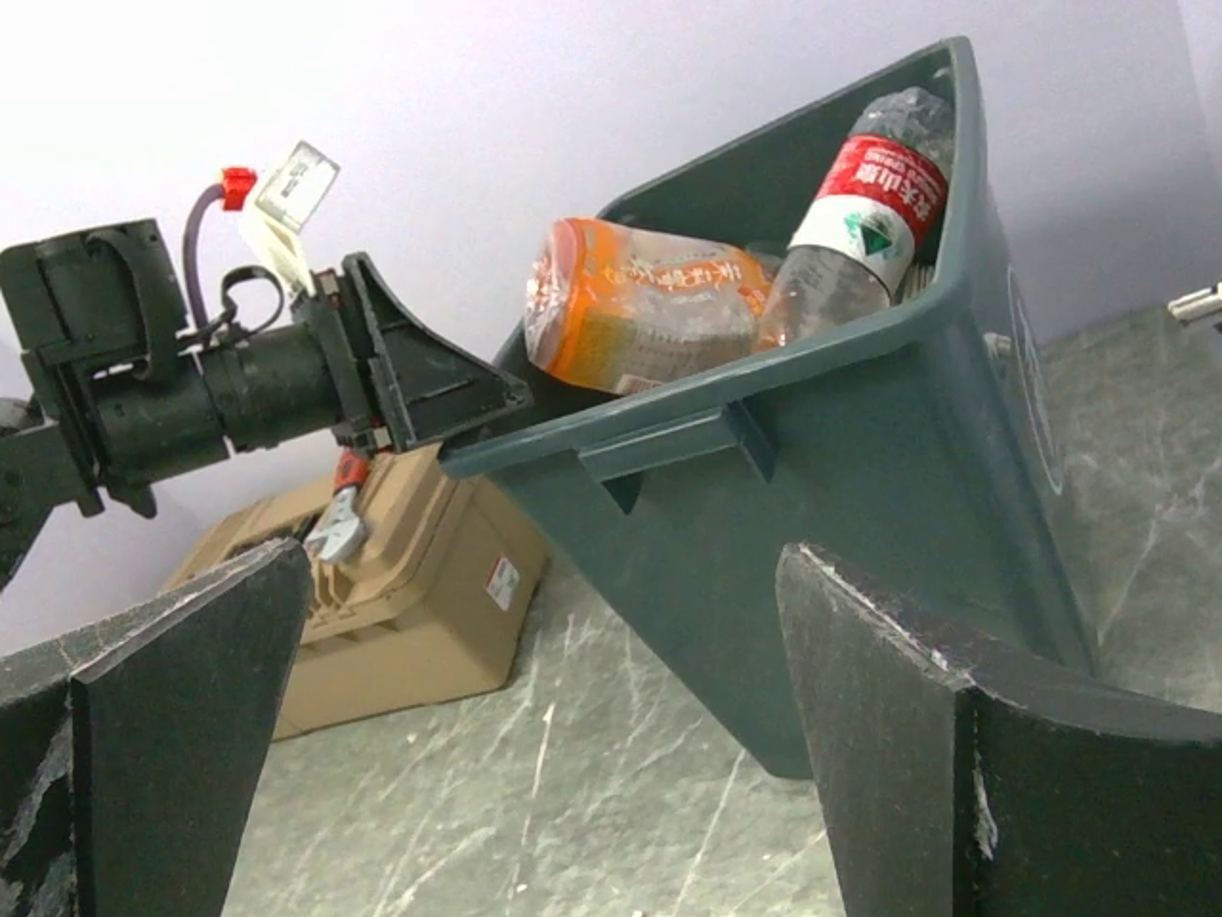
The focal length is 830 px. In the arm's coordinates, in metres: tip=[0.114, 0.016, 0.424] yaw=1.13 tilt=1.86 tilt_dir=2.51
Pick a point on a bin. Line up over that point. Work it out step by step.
Bin: pixel (860, 444)
Spot straight below the gripper: below the picture
Error right in the picture ≈ 0.061 m
Error up in the picture ≈ 0.177 m
Picture right, in the arm's axes = (cos(yaw), sin(yaw)) = (cos(1.13), sin(1.13)) = (0.427, 0.904)
Picture up, in the arm's axes = (-sin(yaw), cos(yaw)) = (-0.904, 0.427)
Move = error right × picture right + error up × picture up = 0.061 × (0.427, 0.904) + 0.177 × (-0.904, 0.427) = (-0.134, 0.131) m
New position = tip + move = (0.114, 0.016) + (-0.134, 0.131) = (-0.020, 0.147) m
Distance to move = √((-0.134)² + 0.131²) = 0.187 m
Lined up to begin with (within 0.02 m)? 0.187 ≥ 0.02, so no
